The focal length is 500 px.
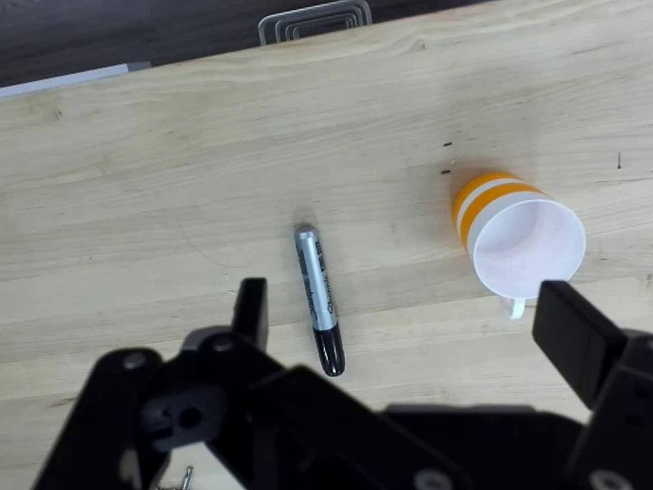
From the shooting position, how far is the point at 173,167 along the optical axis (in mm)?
400

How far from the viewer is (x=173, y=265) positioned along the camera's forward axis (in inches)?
17.07

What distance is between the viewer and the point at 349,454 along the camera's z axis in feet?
0.247

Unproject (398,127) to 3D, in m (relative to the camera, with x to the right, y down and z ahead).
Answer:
(0.055, -0.091, 0.388)

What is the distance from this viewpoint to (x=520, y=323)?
454 mm

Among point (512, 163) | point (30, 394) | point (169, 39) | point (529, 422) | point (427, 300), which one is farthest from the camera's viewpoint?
point (169, 39)

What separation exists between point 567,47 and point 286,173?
0.225 metres

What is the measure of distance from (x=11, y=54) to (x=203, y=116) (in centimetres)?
111.7

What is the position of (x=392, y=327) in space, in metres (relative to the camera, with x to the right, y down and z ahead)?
(0.060, 0.075, 0.457)

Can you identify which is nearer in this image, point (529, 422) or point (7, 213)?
point (529, 422)

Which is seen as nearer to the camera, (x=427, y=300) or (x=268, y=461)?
(x=268, y=461)

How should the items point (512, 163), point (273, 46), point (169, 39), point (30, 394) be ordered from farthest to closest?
1. point (169, 39)
2. point (30, 394)
3. point (512, 163)
4. point (273, 46)

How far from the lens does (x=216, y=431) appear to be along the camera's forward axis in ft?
0.379

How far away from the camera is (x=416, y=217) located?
416 mm

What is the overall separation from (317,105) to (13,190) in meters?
0.263

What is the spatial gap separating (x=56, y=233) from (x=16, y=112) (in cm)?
10.2

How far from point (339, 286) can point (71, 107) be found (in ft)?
0.858

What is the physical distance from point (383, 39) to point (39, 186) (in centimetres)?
30.1

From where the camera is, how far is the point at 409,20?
1.177ft

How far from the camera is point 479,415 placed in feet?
0.316

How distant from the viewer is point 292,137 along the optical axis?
1.283 ft

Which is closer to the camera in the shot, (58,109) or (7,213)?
(58,109)

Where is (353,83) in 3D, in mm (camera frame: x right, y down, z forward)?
(20, -121, 375)
